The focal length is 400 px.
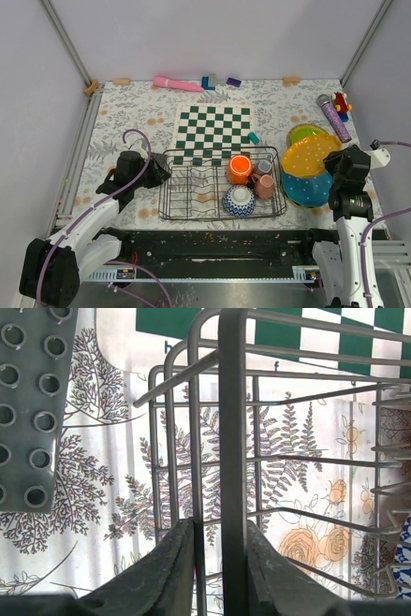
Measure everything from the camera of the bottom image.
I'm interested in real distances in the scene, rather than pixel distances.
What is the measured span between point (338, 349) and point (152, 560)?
0.231 metres

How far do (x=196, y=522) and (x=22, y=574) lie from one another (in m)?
0.097

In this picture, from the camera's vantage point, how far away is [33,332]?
0.560ft

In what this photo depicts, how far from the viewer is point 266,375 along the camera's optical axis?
0.220m

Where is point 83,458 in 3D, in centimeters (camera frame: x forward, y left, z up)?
(19.5, 5.8, 0.2)

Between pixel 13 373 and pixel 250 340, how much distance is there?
0.132 meters

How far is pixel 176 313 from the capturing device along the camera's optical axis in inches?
8.35

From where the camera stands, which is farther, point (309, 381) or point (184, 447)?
point (309, 381)

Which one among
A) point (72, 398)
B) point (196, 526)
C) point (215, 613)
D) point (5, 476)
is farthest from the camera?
point (215, 613)

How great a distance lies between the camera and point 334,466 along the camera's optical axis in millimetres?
287

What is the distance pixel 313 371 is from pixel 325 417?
33mm

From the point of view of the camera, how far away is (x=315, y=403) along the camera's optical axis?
272mm

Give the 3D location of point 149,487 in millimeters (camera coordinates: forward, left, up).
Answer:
(213, 29, -13)

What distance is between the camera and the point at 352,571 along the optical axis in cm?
30.8

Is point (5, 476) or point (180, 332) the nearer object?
point (5, 476)

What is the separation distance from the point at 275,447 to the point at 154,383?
10.1 cm

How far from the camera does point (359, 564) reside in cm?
31.2

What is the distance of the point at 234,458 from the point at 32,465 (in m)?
0.106

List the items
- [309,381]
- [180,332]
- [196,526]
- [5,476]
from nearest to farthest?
1. [196,526]
2. [5,476]
3. [180,332]
4. [309,381]

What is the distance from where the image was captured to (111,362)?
0.645 feet

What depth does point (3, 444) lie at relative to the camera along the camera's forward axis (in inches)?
6.52

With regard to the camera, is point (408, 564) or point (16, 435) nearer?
point (16, 435)

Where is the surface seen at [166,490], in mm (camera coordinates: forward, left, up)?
(218, 21, -16)
